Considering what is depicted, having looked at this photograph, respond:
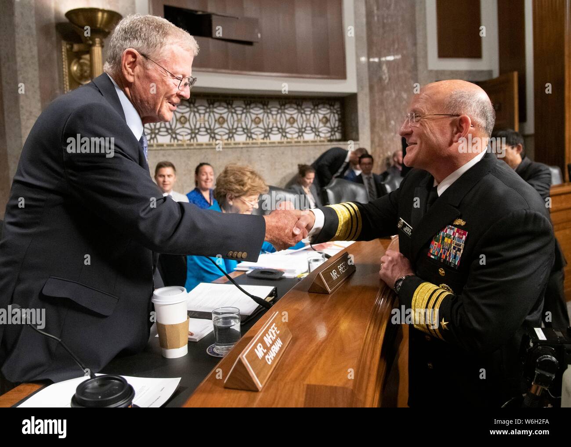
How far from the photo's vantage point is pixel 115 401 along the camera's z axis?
0.84 meters

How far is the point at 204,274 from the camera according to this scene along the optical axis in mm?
2775

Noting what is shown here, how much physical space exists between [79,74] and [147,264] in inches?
207

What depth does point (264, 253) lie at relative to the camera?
3035mm

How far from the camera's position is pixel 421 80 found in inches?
337

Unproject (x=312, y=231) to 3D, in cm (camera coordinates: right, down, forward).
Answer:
(12, 3, 200)

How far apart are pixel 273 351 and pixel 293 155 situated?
7.18m

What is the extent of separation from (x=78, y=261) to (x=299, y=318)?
0.62 metres

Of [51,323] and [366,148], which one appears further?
[366,148]

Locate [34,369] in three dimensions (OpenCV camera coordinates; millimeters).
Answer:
(-640, 370, 1199)

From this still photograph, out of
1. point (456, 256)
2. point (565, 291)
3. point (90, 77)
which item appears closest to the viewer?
point (456, 256)

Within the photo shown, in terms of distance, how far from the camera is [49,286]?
3.95 feet

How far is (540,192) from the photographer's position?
13.7ft

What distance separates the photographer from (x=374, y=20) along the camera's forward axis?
27.3ft

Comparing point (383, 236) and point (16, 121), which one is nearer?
point (383, 236)

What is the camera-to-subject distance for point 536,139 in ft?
26.5

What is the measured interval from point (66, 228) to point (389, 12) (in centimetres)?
839

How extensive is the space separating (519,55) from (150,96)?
28.5 ft

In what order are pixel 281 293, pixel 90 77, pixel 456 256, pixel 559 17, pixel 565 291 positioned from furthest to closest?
pixel 559 17 > pixel 90 77 > pixel 565 291 > pixel 281 293 > pixel 456 256

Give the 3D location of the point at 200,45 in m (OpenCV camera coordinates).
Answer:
(-1.24, -2.59, 6.88)

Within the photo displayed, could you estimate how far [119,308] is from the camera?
1.28 metres

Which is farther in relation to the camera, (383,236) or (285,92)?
(285,92)

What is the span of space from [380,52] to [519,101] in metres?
2.66
